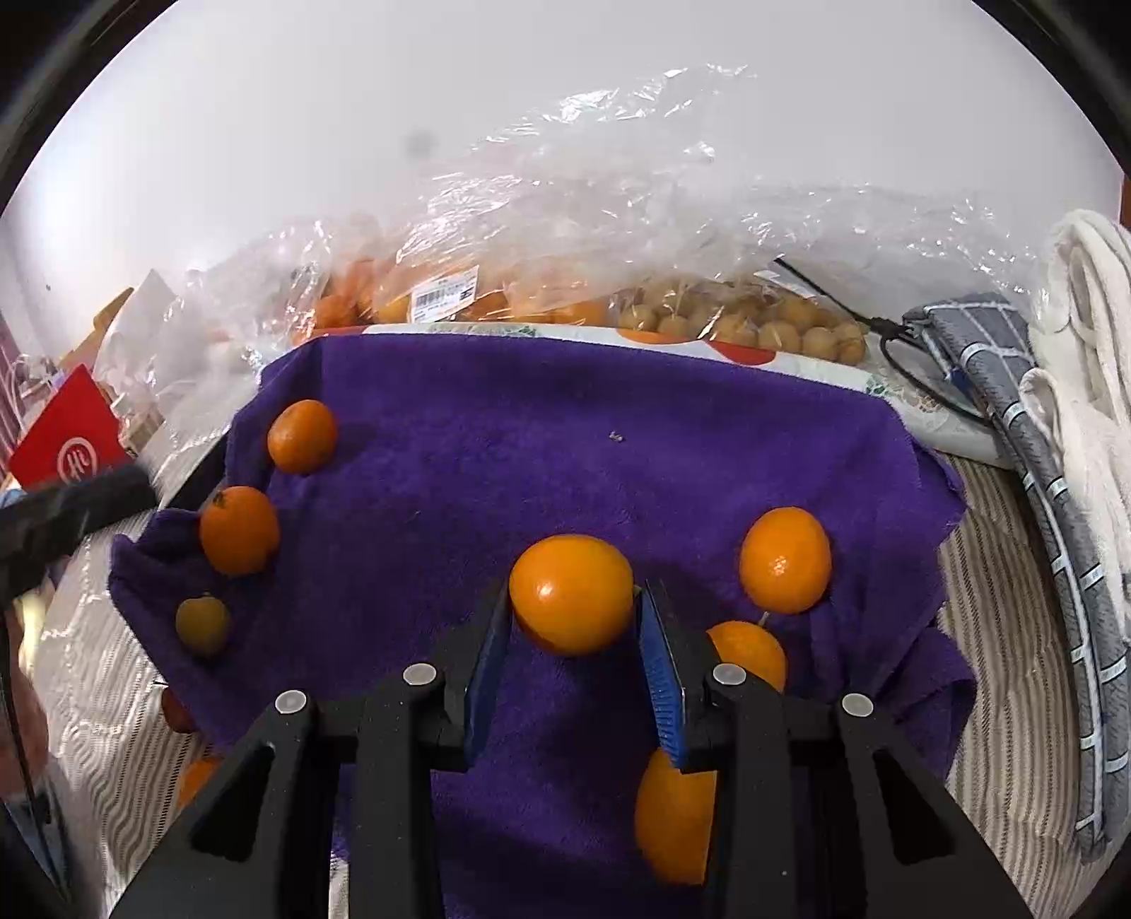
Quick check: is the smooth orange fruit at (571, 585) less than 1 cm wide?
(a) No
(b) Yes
(a) No
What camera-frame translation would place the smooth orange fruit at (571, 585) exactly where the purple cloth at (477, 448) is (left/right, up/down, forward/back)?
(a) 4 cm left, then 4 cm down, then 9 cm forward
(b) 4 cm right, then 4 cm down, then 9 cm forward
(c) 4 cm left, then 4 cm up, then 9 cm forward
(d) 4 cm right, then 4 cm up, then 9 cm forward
(c) 4 cm left, then 4 cm up, then 9 cm forward
